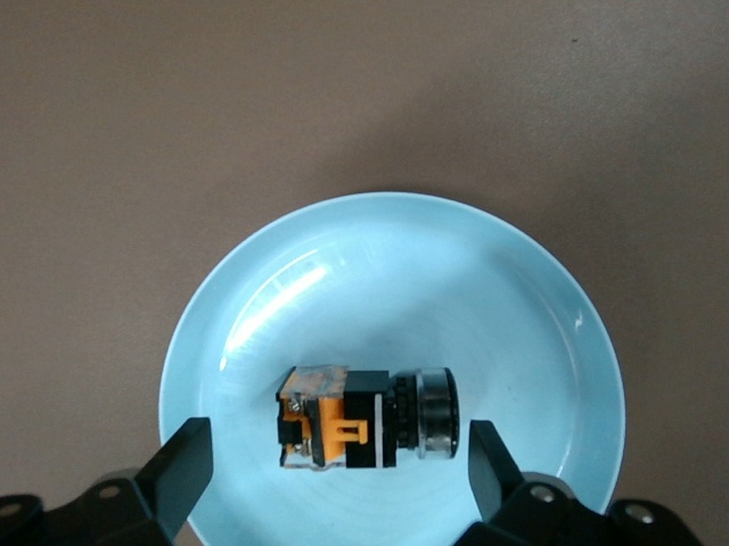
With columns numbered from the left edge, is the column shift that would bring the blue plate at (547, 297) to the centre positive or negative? Negative
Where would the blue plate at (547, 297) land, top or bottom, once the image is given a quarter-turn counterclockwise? Top
